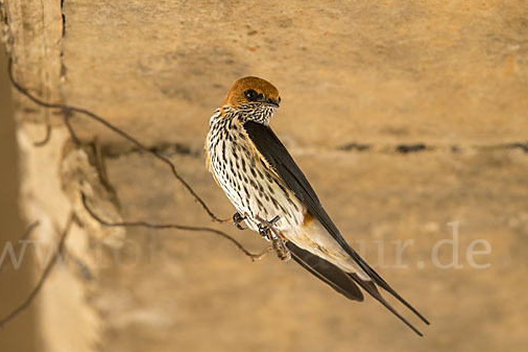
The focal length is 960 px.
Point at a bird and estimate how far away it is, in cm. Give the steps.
Pixel: (284, 195)
Endpoints: (219, 108), (420, 335)
Size in the image = √((420 - 219)² + (335 - 108)²) = 303 px
True size ≈ 13.8 cm
Depth = focal length × true size / size in the image = 960 × 13.8 / 303 = 43.7 cm
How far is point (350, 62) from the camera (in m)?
0.494
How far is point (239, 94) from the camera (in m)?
0.430
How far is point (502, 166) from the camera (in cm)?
59.3
